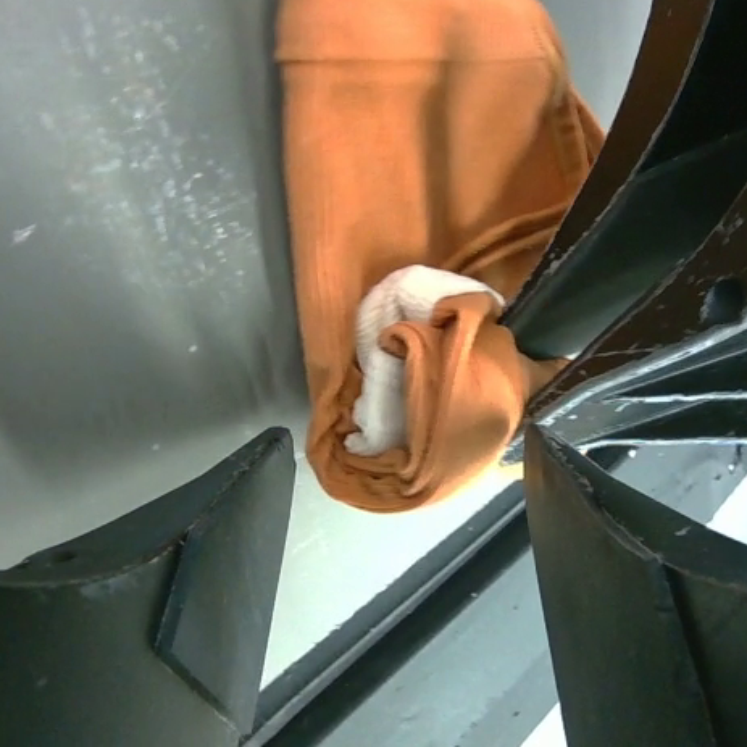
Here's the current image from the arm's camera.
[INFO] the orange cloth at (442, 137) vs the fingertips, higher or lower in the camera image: higher
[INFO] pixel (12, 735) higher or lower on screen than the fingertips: lower
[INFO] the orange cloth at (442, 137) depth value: 15 cm
